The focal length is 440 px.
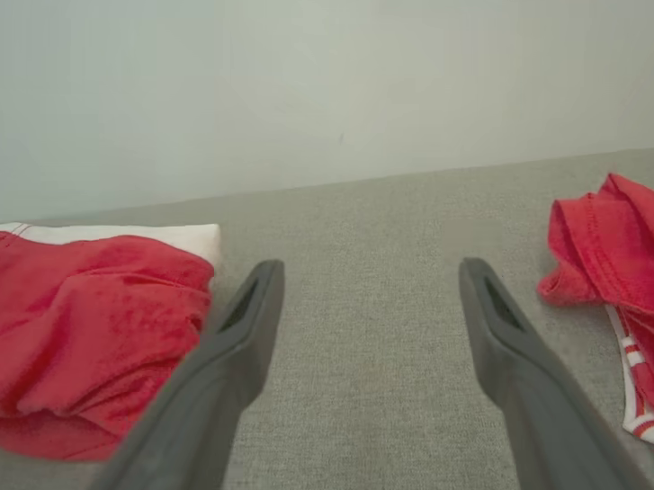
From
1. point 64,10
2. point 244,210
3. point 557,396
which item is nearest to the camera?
point 557,396

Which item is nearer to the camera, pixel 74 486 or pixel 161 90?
pixel 74 486

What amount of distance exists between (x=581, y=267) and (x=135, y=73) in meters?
0.57

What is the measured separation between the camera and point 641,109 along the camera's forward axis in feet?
1.61

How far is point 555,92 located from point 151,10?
1.629 ft

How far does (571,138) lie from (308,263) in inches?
16.36

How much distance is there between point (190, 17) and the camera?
53.5cm

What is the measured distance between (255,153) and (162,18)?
19.3cm

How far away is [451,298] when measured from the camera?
0.26 m

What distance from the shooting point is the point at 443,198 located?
0.36 meters

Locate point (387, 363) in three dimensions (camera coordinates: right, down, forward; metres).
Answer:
(0.031, 0.063, 0.232)

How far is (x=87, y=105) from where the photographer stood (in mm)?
620

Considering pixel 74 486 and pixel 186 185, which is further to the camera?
pixel 186 185

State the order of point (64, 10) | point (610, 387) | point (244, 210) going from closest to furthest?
point (610, 387) < point (244, 210) < point (64, 10)

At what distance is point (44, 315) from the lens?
0.23 m

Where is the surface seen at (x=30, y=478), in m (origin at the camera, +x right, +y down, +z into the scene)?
(-0.144, 0.114, 0.233)

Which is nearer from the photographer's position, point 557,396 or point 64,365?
point 557,396

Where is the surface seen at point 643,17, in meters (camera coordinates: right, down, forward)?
(0.355, -0.257, 0.441)

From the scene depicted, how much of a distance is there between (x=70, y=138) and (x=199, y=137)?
0.613 ft

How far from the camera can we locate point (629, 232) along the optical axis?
21.7 cm

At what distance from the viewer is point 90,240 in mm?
277

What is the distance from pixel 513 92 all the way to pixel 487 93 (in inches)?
1.26

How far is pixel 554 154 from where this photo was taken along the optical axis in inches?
21.37
